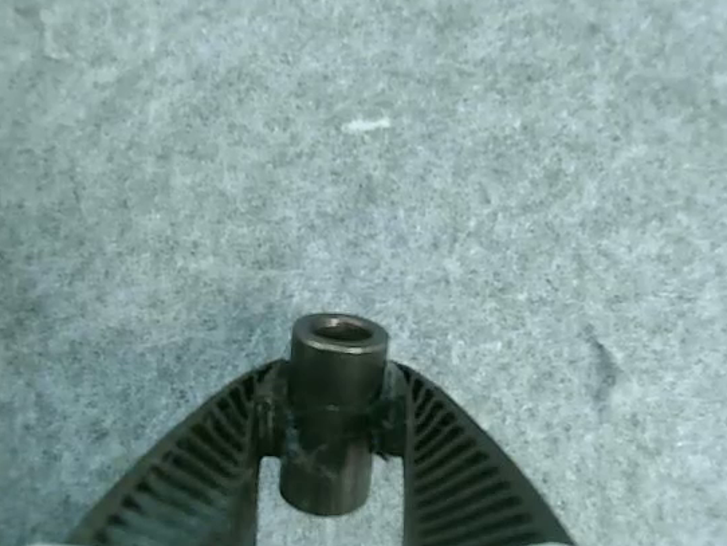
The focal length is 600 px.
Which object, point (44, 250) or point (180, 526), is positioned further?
point (44, 250)

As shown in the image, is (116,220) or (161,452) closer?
(161,452)

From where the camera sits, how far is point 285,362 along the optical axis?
0.411 feet

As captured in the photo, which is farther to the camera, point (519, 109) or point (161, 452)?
point (519, 109)

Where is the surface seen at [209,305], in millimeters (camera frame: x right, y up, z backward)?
(-41, -9, -162)

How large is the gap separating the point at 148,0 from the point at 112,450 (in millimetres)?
122

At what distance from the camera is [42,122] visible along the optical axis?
6.59 inches

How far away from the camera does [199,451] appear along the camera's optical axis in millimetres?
97

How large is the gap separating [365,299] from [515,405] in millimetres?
47

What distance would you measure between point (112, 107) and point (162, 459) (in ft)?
0.362

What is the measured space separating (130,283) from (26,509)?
0.067 metres

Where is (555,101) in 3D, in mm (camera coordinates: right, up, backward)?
(49, 44, -155)

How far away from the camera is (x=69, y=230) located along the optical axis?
166 mm

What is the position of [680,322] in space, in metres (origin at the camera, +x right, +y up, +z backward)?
(0.079, -0.012, -0.151)

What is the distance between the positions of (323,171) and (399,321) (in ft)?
0.145

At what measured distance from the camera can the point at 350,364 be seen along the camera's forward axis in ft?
0.362

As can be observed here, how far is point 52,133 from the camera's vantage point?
167mm

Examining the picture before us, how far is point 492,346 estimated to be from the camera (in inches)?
6.10

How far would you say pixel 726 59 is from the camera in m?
0.152

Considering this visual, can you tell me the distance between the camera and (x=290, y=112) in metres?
0.161

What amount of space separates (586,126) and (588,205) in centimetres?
2.0
